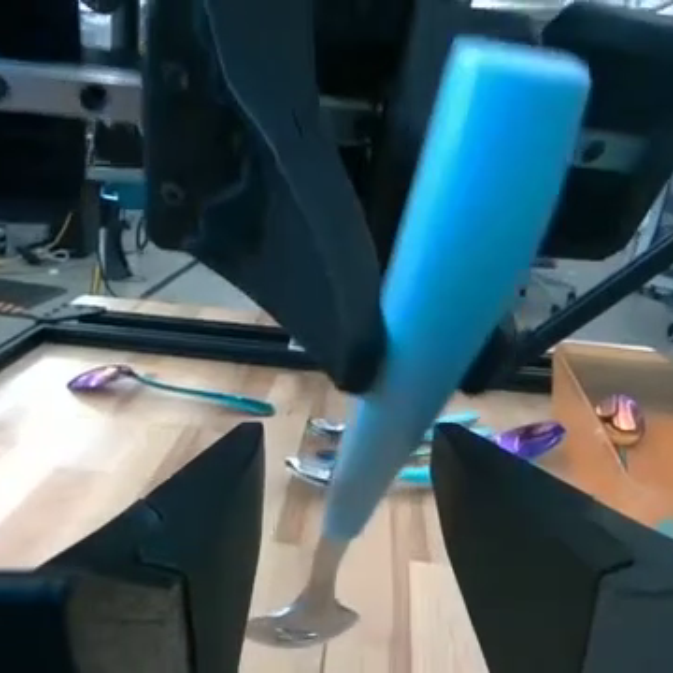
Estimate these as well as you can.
Looking down from my wrist, is the pale blue handle at [503, 129] off to my left? Yes or no?
Answer:
No.
Tool frame: the pale blue handle at [503, 129]'s up/down offset from the tool axis? (Unit: mm)
Answer:
55 up
